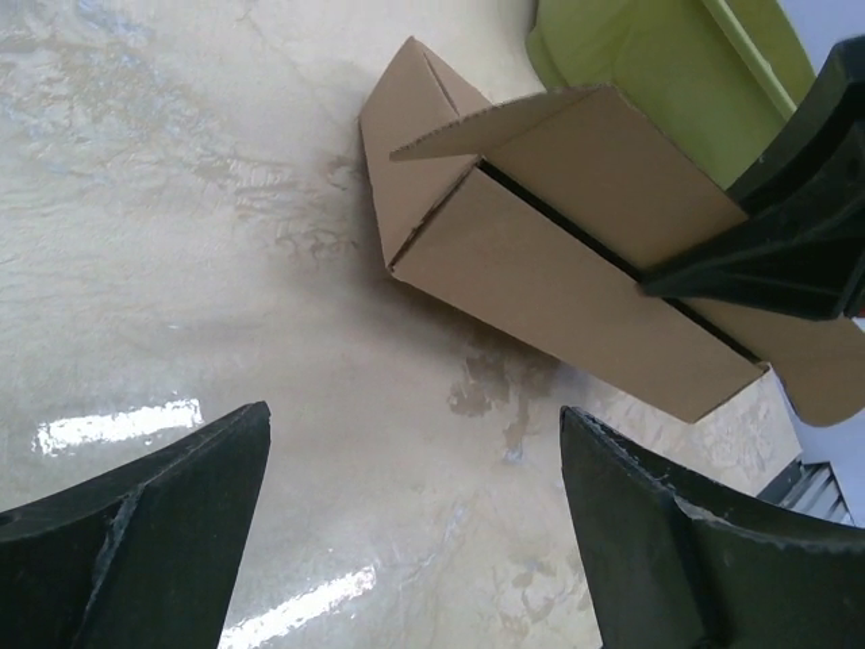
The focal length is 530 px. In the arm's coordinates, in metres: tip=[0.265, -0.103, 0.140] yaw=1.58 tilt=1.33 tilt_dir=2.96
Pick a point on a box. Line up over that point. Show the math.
Box: at (523, 208)
Spot straight below the gripper: (248, 474)
Offset right in the image ≈ 0.054 m
Offset up in the image ≈ 0.097 m
Image right, in the arm's axes = (cos(yaw), sin(yaw)) = (cos(1.58), sin(1.58)) = (-0.009, 1.000)
Image up, in the arm's axes = (-sin(yaw), cos(yaw)) = (-1.000, -0.009)
Move = offset right × image right + offset up × image up = 0.054 × (-0.009, 1.000) + 0.097 × (-1.000, -0.009) = (-0.097, 0.053) m
Target = tip + move = (0.265, -0.103) + (-0.097, 0.053) = (0.168, -0.050) m
Length of the move = √((-0.097)² + 0.053²) = 0.111 m
Lined up to begin with (within 0.02 m)? 0.111 ≥ 0.02, so no
